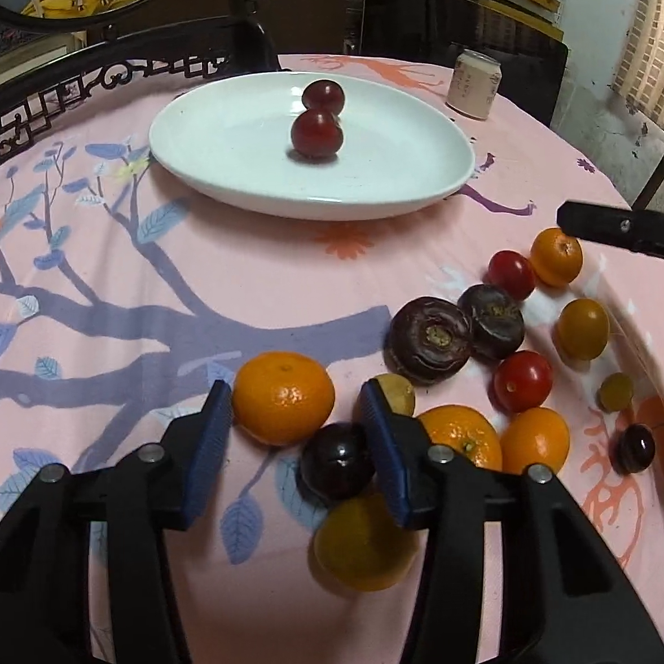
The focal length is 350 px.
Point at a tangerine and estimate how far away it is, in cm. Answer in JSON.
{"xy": [284, 397], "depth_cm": 11.7}
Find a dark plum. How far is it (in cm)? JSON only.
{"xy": [337, 461], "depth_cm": 10.6}
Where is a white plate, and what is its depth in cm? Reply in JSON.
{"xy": [238, 190], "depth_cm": 17.0}
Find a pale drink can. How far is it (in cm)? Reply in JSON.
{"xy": [474, 86], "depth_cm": 34.2}
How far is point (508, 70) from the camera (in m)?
1.283
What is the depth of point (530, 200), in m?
0.261
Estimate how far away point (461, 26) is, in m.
1.483
